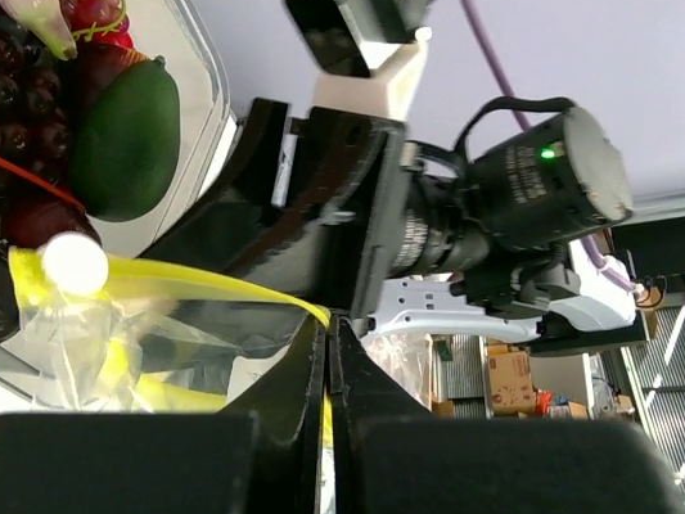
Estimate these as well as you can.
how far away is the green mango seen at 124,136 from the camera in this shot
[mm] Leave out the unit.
274
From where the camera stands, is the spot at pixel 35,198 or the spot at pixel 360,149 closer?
spot at pixel 360,149
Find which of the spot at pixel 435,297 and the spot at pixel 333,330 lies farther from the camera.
spot at pixel 435,297
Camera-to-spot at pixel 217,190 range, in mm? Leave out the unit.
228
